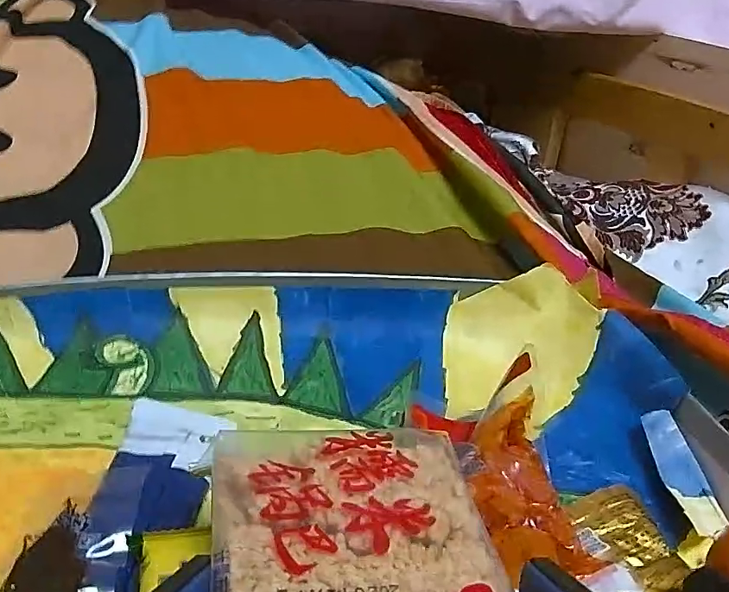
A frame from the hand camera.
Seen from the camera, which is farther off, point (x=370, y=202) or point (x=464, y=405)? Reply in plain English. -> It's point (x=370, y=202).
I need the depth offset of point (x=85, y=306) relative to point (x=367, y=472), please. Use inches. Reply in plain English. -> Point (x=85, y=306) sits 5.1 in further back.
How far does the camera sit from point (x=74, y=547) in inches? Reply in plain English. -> It's 6.7 in away.
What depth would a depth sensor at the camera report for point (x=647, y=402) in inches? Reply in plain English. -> Maybe 11.5 in.
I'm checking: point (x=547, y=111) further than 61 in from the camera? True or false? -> false
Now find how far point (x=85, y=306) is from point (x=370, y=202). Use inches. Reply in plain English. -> Around 7.9 in.
